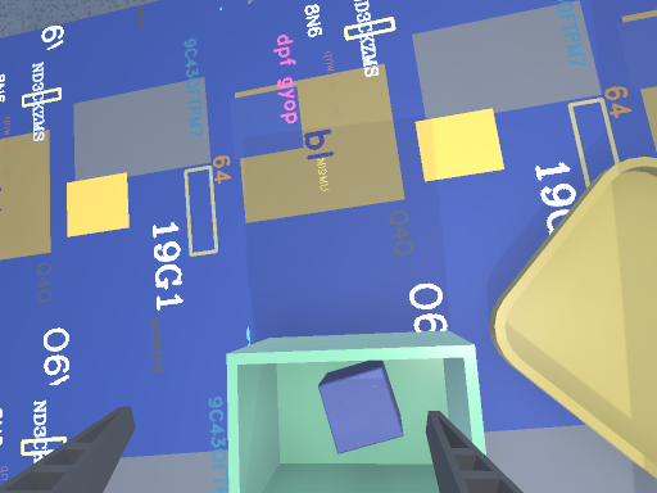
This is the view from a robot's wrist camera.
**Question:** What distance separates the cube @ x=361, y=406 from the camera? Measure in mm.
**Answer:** 225

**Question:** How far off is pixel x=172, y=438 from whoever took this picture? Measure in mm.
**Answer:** 283

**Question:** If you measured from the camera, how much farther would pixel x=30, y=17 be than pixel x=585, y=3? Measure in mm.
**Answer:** 946

